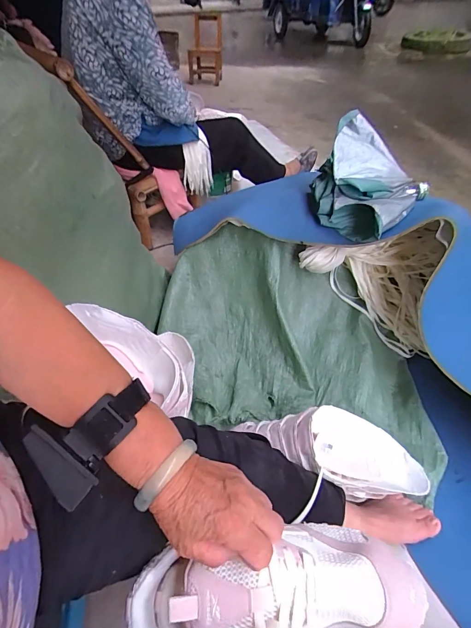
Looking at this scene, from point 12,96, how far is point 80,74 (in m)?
0.607

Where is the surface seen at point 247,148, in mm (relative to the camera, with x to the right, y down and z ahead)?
(46, -644, 1337)

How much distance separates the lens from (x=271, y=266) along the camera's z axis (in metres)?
0.837

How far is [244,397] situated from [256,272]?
0.309 m

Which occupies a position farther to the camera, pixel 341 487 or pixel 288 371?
pixel 288 371

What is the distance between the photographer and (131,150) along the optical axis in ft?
3.489

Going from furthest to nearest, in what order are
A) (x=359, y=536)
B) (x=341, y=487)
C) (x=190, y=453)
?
(x=341, y=487)
(x=359, y=536)
(x=190, y=453)

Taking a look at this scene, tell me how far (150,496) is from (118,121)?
1057mm

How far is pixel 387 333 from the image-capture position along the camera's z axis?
0.872 metres

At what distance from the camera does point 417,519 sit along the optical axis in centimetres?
61.7

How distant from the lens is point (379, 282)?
84.2 cm

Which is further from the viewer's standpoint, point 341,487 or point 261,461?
point 341,487

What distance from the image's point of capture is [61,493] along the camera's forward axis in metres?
0.260

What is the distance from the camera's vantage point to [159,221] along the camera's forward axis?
4.568 ft

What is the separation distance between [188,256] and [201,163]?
0.425 m

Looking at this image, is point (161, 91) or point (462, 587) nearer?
point (462, 587)

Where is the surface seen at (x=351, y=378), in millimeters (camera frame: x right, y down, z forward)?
(272, 151, 804)

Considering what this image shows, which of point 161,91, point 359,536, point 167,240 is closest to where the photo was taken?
point 359,536

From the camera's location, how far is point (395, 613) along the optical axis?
0.293 metres

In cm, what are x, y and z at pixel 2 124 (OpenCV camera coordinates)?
(-30.1, -24.4, 44.4)

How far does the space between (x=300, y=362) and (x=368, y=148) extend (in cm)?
50.4

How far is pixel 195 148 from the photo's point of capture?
1130 mm

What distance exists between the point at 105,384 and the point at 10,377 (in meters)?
0.069
